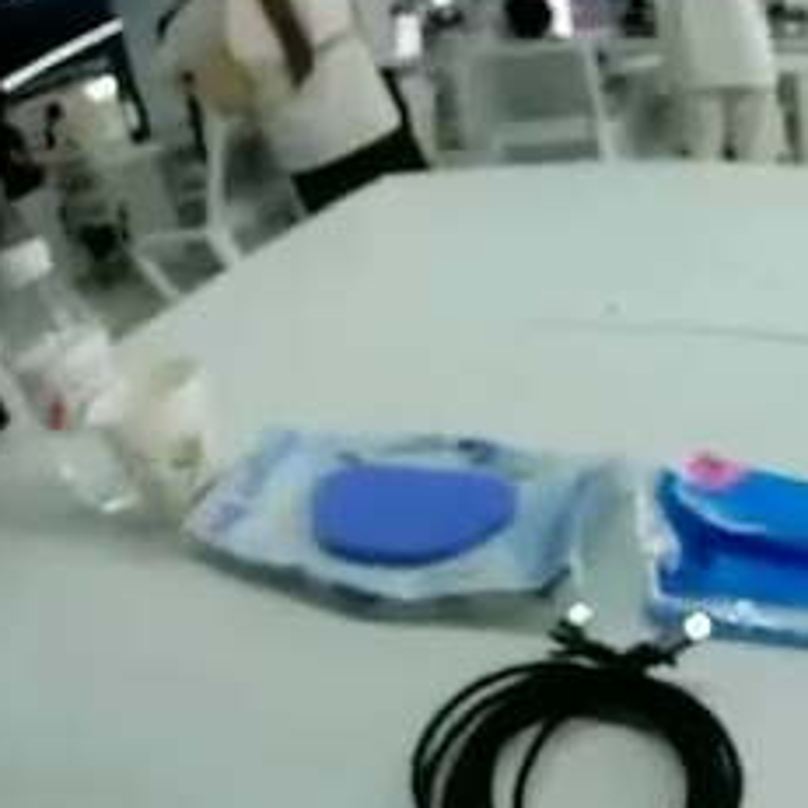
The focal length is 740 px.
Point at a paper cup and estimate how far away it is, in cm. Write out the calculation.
Pixel: (152, 417)
Edges: (121, 466), (209, 403)
Span in pixels = √((209 - 121)² + (466 - 403)²) = 108 px
Actual span ≈ 5.9 cm
Distance from the camera = focal length × actual span / span in pixels = 740 × 5.9 / 108 = 40.4 cm
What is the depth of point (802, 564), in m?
0.269
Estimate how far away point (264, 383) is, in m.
0.564
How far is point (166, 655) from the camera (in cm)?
33.9
